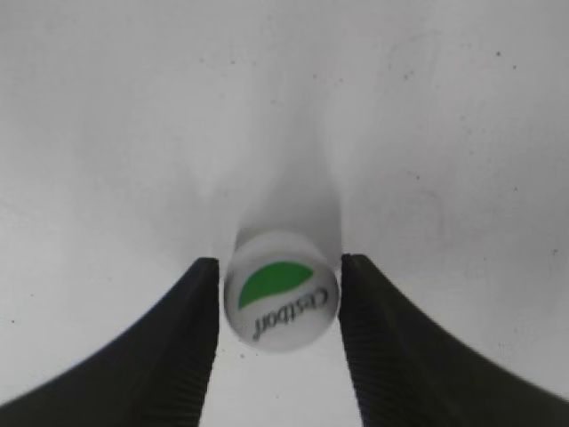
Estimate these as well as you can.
How far away does pixel [103, 302] sit from the point where this was shot? Roughly is fine.
Pixel [103, 302] is at a depth of 12 centimeters.
depth from camera for pixel [61, 269]
Roughly is fine.
The depth of pixel [61, 269] is 12 centimeters.
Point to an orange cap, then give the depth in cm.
I can't find the orange cap in this picture.
